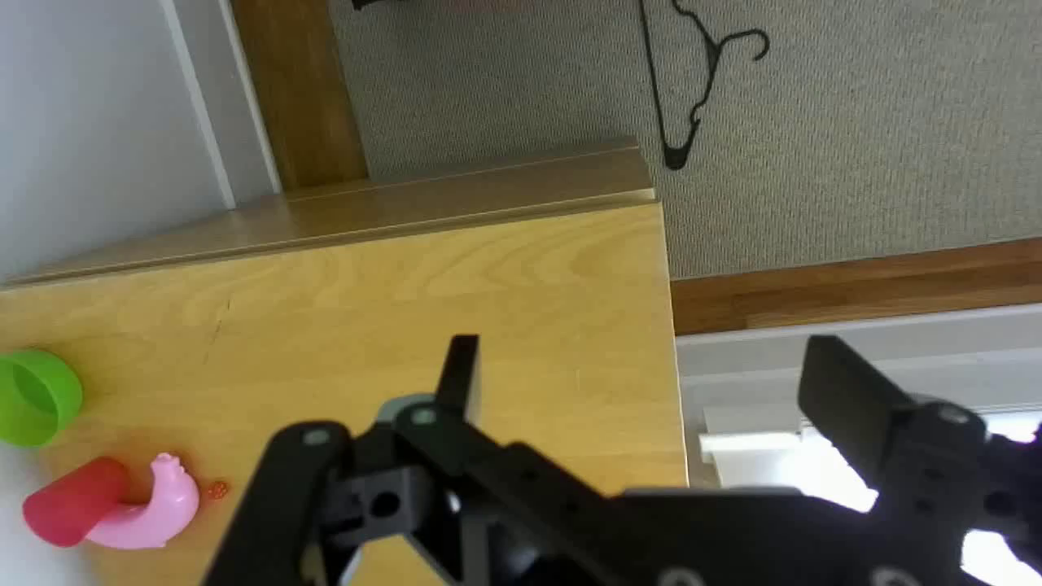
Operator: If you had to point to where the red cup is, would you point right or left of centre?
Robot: left
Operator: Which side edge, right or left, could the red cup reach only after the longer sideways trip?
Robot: right
